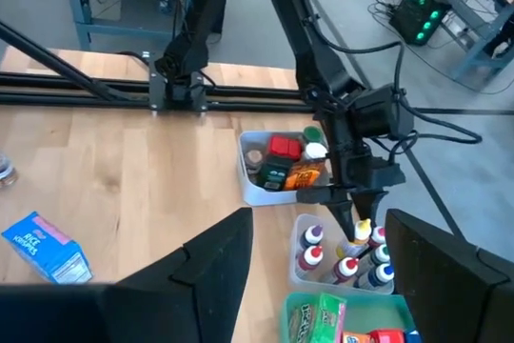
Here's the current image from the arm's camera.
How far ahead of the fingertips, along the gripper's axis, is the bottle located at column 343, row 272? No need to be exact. Measured along the approach axis, the fingertips are short of the bottle located at column 343, row 272 by 32 centimeters.
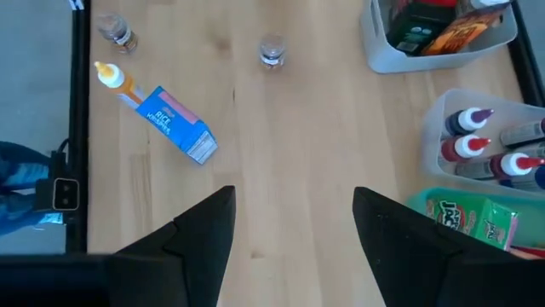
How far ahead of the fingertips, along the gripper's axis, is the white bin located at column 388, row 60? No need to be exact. Measured along the approach axis, the fingertips are short of the white bin located at column 388, row 60 by 34 centimeters.
